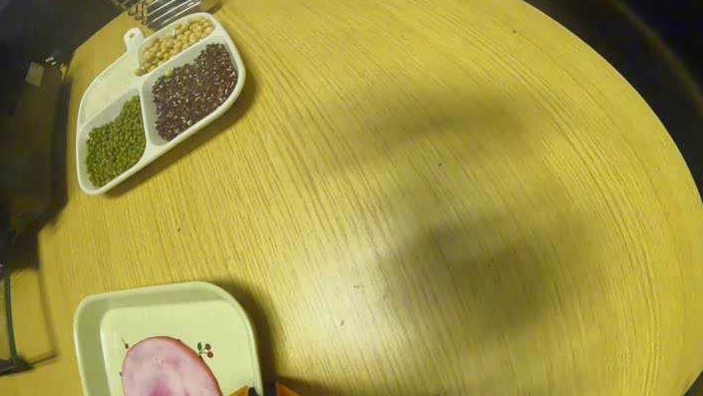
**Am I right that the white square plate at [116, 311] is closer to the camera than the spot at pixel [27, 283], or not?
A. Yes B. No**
A.

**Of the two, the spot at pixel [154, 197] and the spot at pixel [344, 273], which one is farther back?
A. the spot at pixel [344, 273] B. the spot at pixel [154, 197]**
B.

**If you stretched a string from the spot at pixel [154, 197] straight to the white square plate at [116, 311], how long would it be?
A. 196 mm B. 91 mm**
B.

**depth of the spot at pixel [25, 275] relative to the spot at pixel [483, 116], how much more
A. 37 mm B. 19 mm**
A.

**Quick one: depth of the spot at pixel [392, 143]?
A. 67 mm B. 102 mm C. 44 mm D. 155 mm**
D.

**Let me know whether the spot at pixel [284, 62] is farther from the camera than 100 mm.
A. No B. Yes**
B.

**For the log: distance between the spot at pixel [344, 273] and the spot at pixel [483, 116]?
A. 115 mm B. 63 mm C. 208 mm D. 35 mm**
A.

